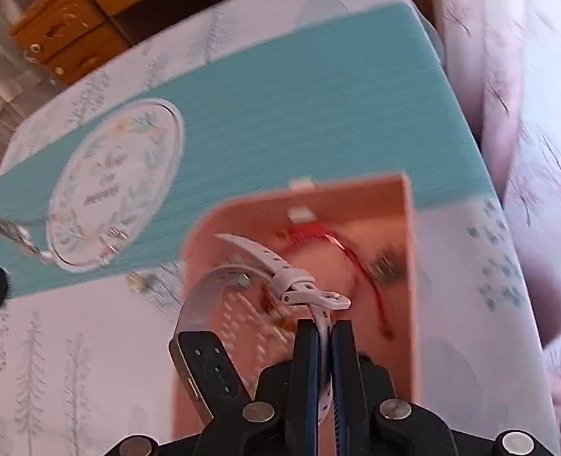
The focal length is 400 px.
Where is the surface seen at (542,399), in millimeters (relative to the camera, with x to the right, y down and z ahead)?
(138, 92, 162)

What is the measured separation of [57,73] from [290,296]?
54.06 inches

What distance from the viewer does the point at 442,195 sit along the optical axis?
23.6 cm

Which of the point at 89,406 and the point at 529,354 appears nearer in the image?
the point at 529,354

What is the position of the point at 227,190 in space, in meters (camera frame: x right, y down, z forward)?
(-0.042, -0.030, 0.312)

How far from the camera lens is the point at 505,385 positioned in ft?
0.572

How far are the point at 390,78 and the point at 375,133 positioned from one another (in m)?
0.058

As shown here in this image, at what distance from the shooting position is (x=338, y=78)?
1.042ft

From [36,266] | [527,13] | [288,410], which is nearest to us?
[288,410]

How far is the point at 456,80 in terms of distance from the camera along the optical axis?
0.704m

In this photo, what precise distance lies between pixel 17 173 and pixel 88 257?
0.311m

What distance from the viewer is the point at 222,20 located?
44.7cm

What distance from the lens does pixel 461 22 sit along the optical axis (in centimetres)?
59.3

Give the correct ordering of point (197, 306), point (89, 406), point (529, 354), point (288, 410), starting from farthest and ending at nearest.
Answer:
point (89, 406), point (529, 354), point (197, 306), point (288, 410)

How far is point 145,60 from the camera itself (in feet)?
1.577

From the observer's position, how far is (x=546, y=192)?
365mm

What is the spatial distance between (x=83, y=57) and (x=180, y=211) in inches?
42.47

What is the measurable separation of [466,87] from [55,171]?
74.1 cm

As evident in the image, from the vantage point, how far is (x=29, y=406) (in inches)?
12.37

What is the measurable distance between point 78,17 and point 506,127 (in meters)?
1.133

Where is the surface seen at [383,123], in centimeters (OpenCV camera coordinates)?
(7.6, -7.9, 28.0)

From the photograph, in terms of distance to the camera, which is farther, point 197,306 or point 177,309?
point 177,309
